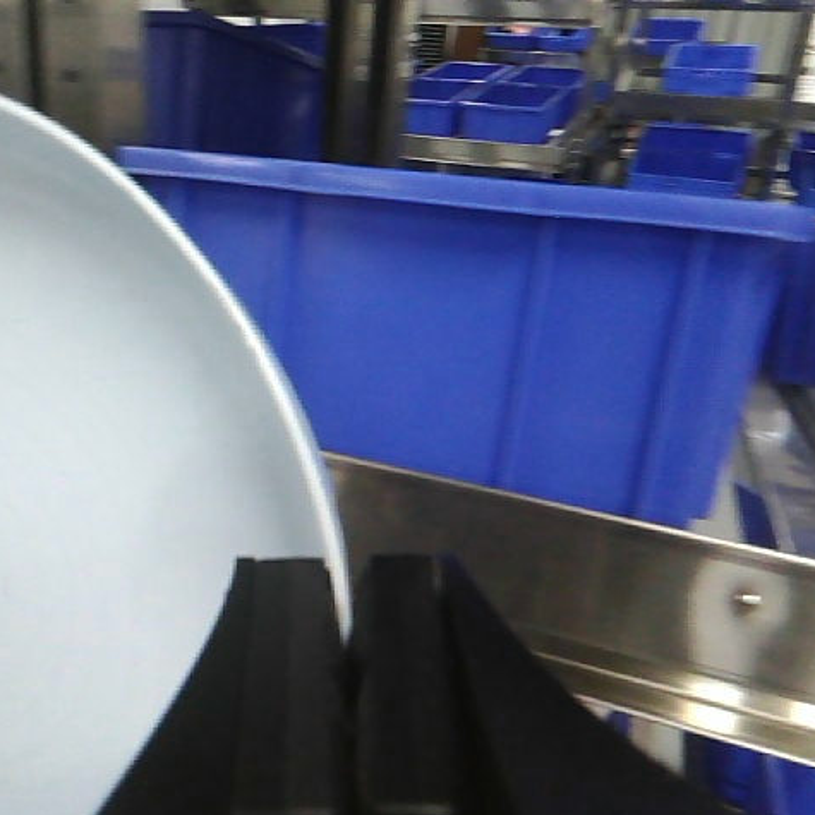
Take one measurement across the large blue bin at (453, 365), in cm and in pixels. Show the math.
Actual span: about 15.3 cm
Endpoints: (443, 476), (470, 179)
Apparent span = sqrt((470 - 443)^2 + (476 - 179)^2) = 298 px
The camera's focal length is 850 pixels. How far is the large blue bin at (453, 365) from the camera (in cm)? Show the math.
Depth = focal length * actual span / apparent span = 850 * 15.3 / 298 = 43.6 cm
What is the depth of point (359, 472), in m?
0.464
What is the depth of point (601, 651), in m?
0.426
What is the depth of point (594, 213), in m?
0.381
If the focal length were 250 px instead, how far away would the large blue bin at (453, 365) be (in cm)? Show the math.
Depth = focal length * actual span / apparent span = 250 * 15.3 / 298 = 12.8 cm
